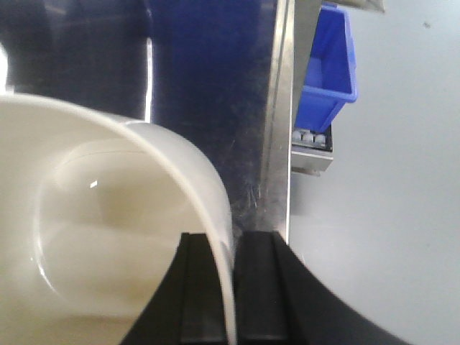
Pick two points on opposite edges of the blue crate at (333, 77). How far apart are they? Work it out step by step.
Actual size ≈ 38.0 cm
Opposite edges: (321, 132), (347, 15)
Size in the image = √((347 - 321)² + (132 - 15)²) = 120 px
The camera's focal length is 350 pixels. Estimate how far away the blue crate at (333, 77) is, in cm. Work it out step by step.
Depth = focal length · actual size / size in the image = 350 · 38.0 / 120 = 110.8 cm
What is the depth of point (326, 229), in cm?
112.4
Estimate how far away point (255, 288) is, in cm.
8.6
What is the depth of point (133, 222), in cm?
19.1
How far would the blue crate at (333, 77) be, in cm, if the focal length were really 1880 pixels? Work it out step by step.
Depth = focal length · actual size / size in the image = 1880 · 38.0 / 120 = 595.3 cm
